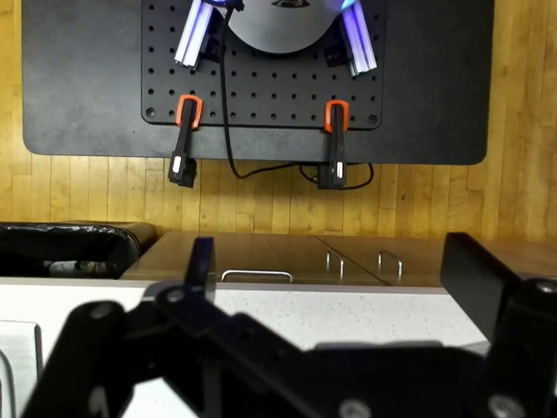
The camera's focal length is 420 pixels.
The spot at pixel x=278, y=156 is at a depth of 54.5 cm.
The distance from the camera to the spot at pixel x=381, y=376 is 8.7 cm.
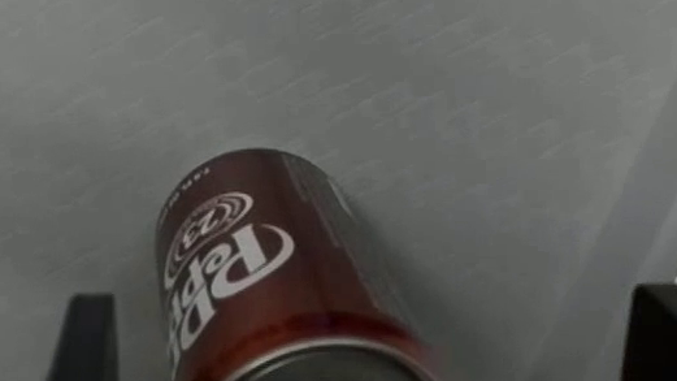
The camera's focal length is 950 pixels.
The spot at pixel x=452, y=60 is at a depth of 27.4 cm.
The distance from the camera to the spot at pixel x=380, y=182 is 28.4 cm.
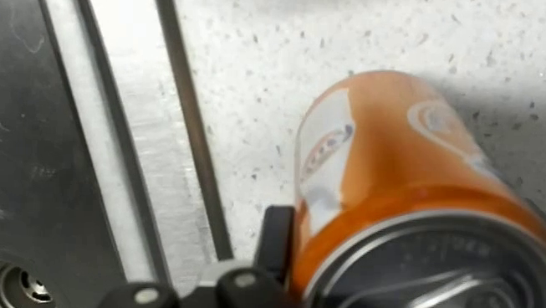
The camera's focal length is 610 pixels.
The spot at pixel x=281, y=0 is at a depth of 21.5 cm.
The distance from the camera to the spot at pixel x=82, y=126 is 24.8 cm.
